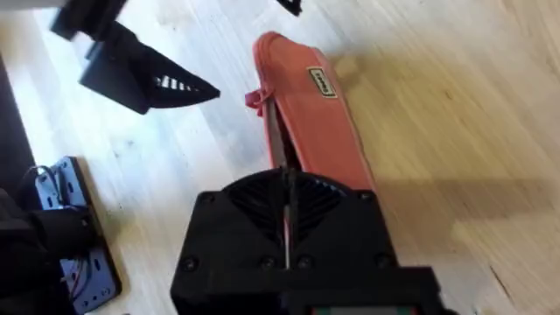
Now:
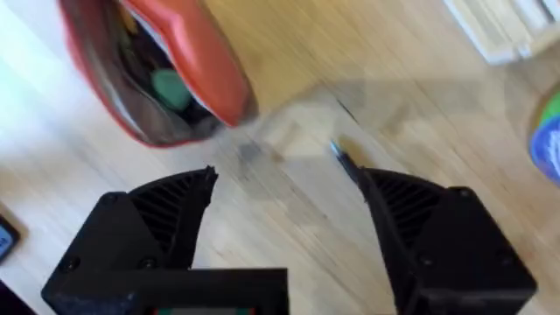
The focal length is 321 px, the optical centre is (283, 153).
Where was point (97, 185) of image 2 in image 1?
hidden
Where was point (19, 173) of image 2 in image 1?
[144, 227]
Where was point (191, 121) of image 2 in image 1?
hidden
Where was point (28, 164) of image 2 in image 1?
[154, 222]
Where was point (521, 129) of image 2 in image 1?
out of view
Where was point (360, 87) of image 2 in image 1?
[521, 263]
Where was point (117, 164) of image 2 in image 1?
hidden
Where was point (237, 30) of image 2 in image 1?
[395, 164]
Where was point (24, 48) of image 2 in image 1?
[194, 124]
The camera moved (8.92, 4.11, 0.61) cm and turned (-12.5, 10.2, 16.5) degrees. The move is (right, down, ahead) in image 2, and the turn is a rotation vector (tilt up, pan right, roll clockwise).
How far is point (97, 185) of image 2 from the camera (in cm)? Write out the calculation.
Match in image 1: hidden, so can't triangulate
Estimated depth ≈ 36.8 cm
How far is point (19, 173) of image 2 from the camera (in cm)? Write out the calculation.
Match in image 1: (144, 227)
Lens distortion: small
Without the rotation = (144, 227) rotated by (12.5, -10.2, -16.5) degrees = (97, 206)
Shift in x = 97 - 19 = 78 px
Pixels from centre = 97 - 283 = -186 px
Depth = (focal length × move right - pixels from centre × move ahead) / shift = (321 × 8.92 - (-186) × 0.61) / 78 = (2863.32 - (-113.46)) / 78 = 2976.78 / 78 = 38.2 cm
